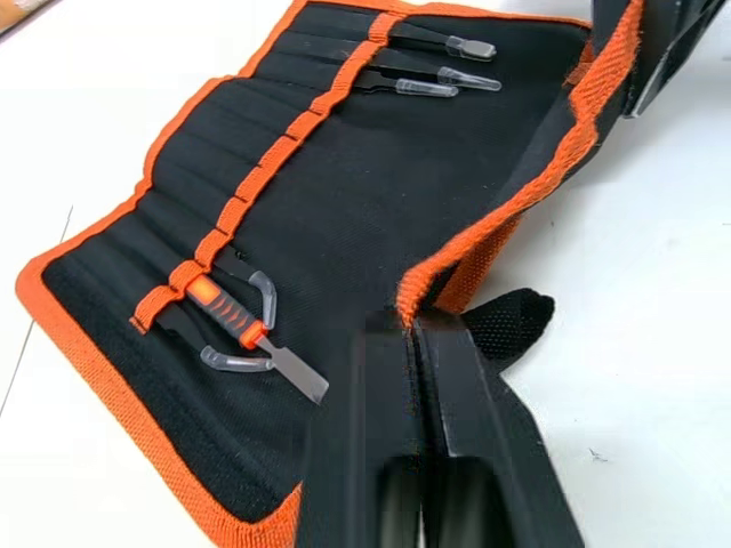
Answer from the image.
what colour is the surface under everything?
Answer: White
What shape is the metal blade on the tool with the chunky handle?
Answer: It's flat and narrow, widening a bit toward a squared-off, angled end.
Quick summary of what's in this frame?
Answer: A gripper is holding the edge of a fabric tool roll that lies partly open on a white surface, with several small hand tools in its slots.
Find out if the surface at (x=273, y=428) is farther than 7 cm from the camera
(Y/N)
Answer: Y.
